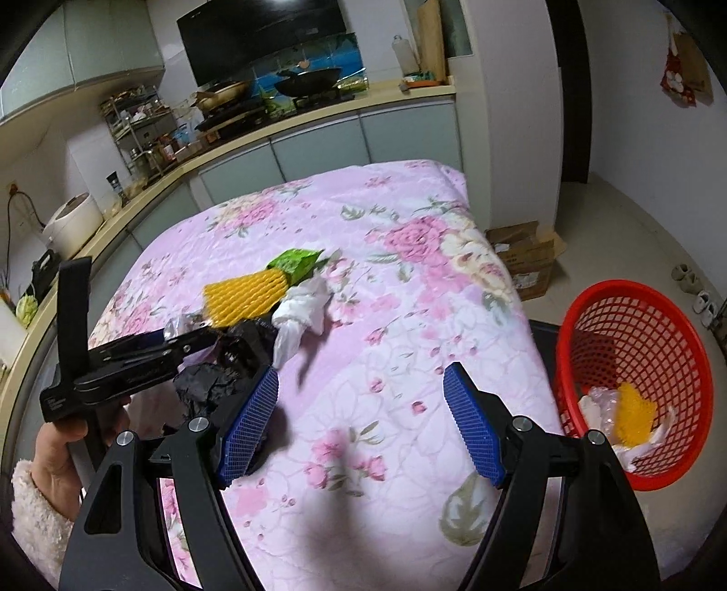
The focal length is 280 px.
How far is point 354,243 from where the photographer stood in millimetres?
297

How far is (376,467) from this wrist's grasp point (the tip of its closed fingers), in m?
0.061

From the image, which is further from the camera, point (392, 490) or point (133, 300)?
point (133, 300)

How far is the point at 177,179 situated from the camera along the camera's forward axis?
92.9 cm

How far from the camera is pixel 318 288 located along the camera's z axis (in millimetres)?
232

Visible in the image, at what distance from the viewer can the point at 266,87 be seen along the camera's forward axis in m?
1.162

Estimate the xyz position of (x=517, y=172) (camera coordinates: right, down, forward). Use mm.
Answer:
(542, -436, 784)

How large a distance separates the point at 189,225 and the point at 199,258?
0.170m

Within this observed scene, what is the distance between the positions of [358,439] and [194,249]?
1.373 ft

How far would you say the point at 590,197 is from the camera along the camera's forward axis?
4.566ft

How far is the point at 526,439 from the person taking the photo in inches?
2.53

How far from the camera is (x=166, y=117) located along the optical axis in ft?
3.541

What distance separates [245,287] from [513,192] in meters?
0.962

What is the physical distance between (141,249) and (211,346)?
0.840 metres

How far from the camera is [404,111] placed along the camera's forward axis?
875mm

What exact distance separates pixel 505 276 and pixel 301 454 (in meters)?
0.221

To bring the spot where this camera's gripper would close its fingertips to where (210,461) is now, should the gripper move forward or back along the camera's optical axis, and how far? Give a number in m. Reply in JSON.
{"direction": "back", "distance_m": 0.068}

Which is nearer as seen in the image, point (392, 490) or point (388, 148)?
point (392, 490)

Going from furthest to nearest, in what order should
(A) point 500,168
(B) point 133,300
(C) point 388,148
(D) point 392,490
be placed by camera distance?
1. (C) point 388,148
2. (A) point 500,168
3. (B) point 133,300
4. (D) point 392,490

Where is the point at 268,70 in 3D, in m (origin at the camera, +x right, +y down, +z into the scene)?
(-0.504, -1.248, 1.087)

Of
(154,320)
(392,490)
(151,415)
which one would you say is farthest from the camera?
(154,320)

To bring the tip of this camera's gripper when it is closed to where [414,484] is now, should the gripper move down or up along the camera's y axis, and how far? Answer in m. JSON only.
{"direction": "down", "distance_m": 0.065}

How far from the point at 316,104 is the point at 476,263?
1188 mm

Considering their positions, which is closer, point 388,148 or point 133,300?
point 133,300

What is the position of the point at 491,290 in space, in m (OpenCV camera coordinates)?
(0.107, -0.007, 0.211)

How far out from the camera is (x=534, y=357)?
6.50 inches

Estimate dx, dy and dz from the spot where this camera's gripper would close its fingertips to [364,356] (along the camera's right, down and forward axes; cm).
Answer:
(0.2, 0.4, 6.7)
